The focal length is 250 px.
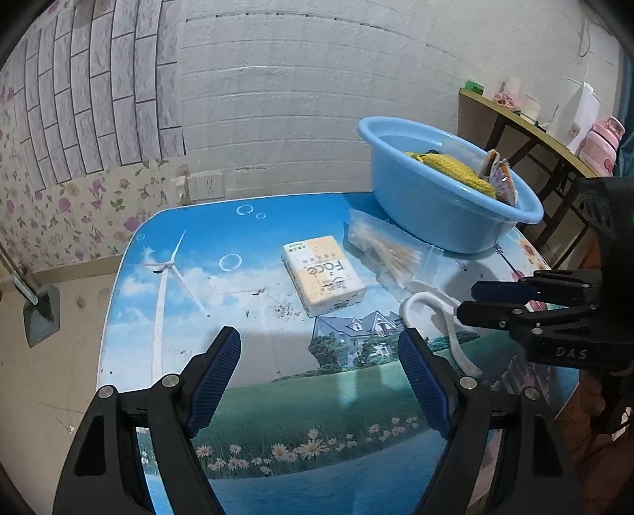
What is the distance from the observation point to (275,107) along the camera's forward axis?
0.584m

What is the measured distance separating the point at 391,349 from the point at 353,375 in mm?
37

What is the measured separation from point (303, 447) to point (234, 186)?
0.745 m

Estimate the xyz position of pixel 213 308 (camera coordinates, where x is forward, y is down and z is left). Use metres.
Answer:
(0.181, 0.040, 0.082)

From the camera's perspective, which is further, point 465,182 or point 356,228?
point 356,228

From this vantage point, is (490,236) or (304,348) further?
(490,236)

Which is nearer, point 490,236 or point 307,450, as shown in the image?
point 307,450

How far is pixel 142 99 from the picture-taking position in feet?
1.422

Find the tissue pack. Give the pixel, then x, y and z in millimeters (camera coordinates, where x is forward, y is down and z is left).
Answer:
[323,274], at (188, 13, -5)

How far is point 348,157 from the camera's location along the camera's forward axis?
766 millimetres

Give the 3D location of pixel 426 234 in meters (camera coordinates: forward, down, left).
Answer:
(0.244, -0.024, -0.115)

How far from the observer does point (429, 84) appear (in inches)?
23.95

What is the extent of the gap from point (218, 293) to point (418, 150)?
34.8 centimetres

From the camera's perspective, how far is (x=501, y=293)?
0.532 ft

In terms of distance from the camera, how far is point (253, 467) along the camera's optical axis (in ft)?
0.343

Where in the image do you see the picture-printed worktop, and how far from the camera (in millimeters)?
(187, 276), 200 millimeters

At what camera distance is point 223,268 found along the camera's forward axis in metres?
0.210

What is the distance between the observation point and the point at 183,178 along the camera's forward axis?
2.082ft

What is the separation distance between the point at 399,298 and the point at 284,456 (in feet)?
0.507
